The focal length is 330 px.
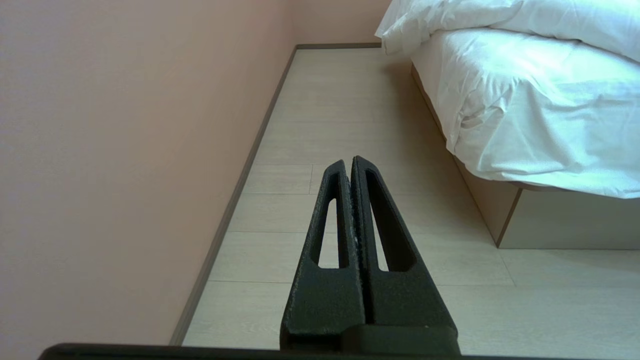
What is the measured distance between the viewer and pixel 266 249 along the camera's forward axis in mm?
1031

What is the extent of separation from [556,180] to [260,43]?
1.36 meters

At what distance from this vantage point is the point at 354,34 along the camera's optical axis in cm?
277.7

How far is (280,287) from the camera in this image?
3.016 ft

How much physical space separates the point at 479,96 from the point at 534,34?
0.24 metres

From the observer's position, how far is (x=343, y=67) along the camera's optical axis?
2.39 m

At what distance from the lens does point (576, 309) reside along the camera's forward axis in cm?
82.8

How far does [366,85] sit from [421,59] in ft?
2.83

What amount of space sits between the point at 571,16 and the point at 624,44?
11.6 cm

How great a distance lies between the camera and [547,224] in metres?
0.91

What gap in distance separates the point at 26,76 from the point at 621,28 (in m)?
1.01

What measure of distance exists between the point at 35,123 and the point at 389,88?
1878mm

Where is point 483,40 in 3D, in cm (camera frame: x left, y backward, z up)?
(-40.8, -80.9, 35.9)

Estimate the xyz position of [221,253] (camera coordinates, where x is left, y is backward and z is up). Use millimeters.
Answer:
(311, -1022, -218)

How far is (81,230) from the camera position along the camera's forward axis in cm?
49.3

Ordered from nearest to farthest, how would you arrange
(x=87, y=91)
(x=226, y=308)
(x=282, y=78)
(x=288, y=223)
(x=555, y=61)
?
(x=87, y=91)
(x=555, y=61)
(x=226, y=308)
(x=288, y=223)
(x=282, y=78)

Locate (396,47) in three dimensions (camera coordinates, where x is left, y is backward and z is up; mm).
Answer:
(-283, -1209, 507)

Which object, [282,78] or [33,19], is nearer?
[33,19]

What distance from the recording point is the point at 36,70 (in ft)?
1.38

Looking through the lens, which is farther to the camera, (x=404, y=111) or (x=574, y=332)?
(x=404, y=111)

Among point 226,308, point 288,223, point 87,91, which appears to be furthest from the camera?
point 288,223

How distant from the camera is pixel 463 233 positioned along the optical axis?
3.444ft

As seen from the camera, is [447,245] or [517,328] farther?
[447,245]
